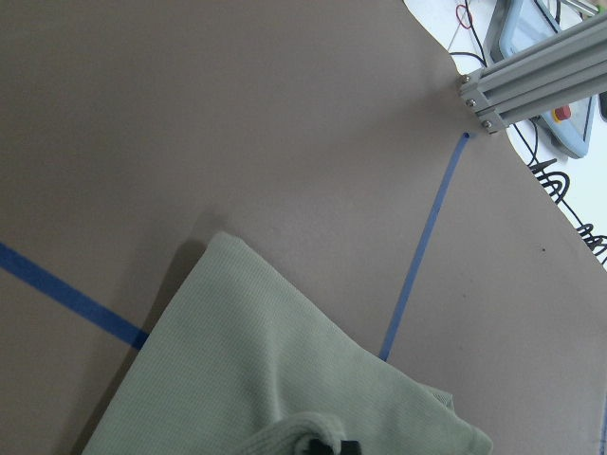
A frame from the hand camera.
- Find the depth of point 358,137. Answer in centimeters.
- 38.3 centimeters
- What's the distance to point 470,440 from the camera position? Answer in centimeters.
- 40.2 centimeters
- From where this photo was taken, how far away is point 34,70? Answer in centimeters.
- 24.3 centimeters
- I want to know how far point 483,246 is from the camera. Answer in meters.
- 0.467 meters
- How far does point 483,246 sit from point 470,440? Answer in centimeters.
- 19.0 centimeters
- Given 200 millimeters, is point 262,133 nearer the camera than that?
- no
